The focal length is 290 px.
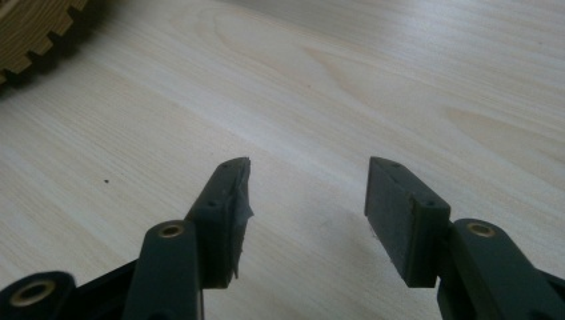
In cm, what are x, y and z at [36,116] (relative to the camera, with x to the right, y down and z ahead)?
(-15.5, -2.7, 18.1)

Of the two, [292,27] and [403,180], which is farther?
[292,27]

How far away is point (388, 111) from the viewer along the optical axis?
154 mm

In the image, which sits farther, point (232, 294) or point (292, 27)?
point (292, 27)

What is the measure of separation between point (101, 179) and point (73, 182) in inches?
0.65

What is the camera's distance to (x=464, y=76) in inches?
6.20

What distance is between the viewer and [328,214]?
0.136m

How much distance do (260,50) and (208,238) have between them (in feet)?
0.466

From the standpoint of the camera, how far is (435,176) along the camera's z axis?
0.138 m

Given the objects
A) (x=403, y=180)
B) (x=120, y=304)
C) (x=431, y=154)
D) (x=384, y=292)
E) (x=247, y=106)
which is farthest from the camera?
(x=247, y=106)

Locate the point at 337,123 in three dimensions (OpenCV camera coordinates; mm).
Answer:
(30, -19, 155)

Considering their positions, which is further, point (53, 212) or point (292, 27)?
point (292, 27)

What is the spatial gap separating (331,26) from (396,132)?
0.274 ft

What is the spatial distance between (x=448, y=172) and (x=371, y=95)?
2.20 inches

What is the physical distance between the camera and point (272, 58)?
7.01 inches

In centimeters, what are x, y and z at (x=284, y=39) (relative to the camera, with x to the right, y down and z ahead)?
(0.2, -7.6, 18.3)

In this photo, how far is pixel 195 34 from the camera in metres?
0.194

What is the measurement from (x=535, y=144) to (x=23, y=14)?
0.291 m

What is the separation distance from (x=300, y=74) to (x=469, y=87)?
92mm

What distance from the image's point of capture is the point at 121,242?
0.466 feet

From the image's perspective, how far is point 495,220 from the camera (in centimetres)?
12.7

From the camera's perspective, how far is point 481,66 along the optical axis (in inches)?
6.26

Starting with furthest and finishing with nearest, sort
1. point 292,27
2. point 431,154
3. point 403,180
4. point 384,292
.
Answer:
point 292,27
point 431,154
point 384,292
point 403,180
